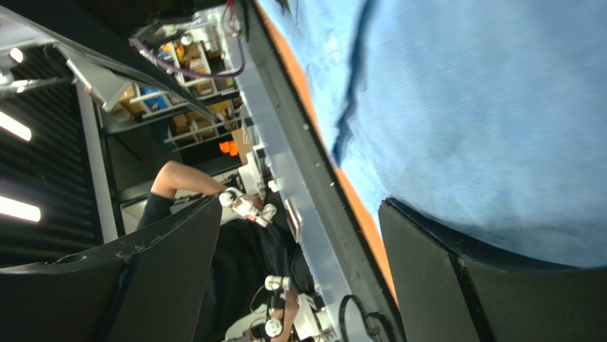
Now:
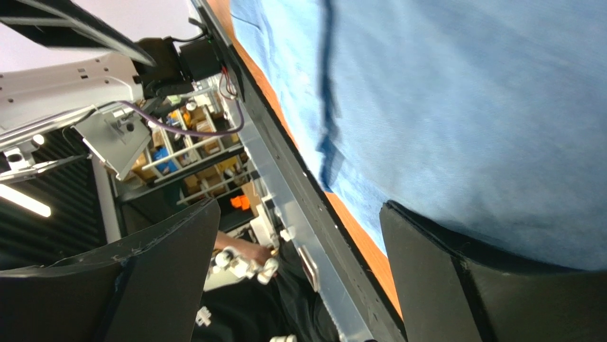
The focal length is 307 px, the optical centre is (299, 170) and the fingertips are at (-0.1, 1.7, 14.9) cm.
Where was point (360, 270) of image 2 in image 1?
[350, 229]
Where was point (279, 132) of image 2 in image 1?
[283, 78]
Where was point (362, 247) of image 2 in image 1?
[357, 208]
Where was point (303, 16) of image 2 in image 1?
out of view
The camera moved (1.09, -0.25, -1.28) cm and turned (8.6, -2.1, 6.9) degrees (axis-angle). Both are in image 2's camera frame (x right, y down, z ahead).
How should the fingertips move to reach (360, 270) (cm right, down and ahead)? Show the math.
In image 1: (350, 229)
Lens distortion: small
Corrected for the turn = (350, 229) rotated by (-8.6, 2.1, -6.9) degrees = (374, 271)
Shift in x = 374 - 360 = 14 px
Pixels from centre = 374 - 299 = 75 px
Depth = (focal length * move right - pixels from centre * move ahead) / shift = (307 * 1.09 - 75 * (-1.28)) / 14 = (334.63 - (-96)) / 14 = 430.63 / 14 = 30.8 cm
Right of the camera = (x - centre x) * depth / focal length = (360 - 299) * 30.8 / 307 = 6.1 cm
Down from the camera = (y - centre y) * depth / focal length = (270 - 170) * 30.8 / 307 = 10.0 cm
Offset = (right, down, depth) - fingertips = (6.1, 10.0, 30.8) - (-0.1, 1.7, 14.9) = (6.2, 8.3, 15.9) cm
Is that point where the fingertips would close? no
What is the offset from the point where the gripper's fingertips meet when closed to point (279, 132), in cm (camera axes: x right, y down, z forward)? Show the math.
In image 1: (283, 78)
Lens distortion: small
Corrected for the turn = (283, 78) rotated by (-8.6, 2.1, -6.9) degrees = (287, 128)
Shift in x = 287 - 279 = 8 px, too small to triangulate
Estimated depth: about 38.9 cm
Right of the camera = (x - centre x) * depth / focal length = (279 - 299) * 38.9 / 307 = -2.5 cm
Down from the camera = (y - centre y) * depth / focal length = (132 - 170) * 38.9 / 307 = -4.8 cm
Offset = (right, down, depth) - fingertips = (-2.5, -4.8, 38.9) - (-0.1, 1.7, 14.9) = (-2.4, -6.5, 24.0) cm
Is that point where the fingertips would close? no
